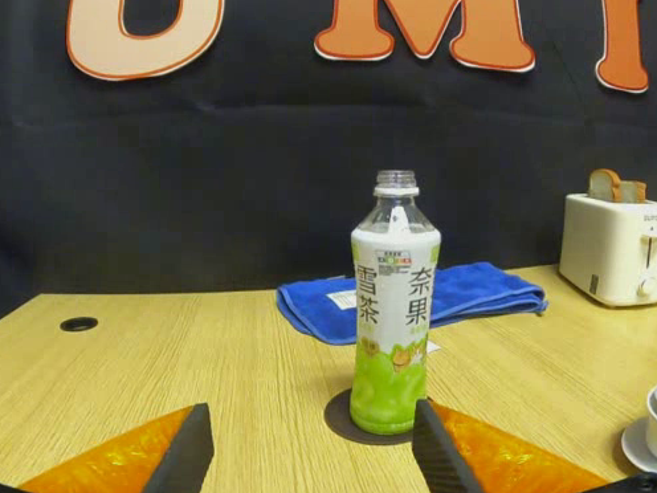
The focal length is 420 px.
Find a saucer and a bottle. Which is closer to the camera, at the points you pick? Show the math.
Saucer: at (629, 438), depth ~ 20.5 cm
Bottle: at (394, 239), depth ~ 26.9 cm
Depths: 20.5 < 26.9
Closer to the camera: saucer
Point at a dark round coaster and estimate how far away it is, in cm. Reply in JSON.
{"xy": [341, 422], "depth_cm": 32.1}
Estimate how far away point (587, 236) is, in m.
0.571
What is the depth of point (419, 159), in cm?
64.6
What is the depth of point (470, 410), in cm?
32.3
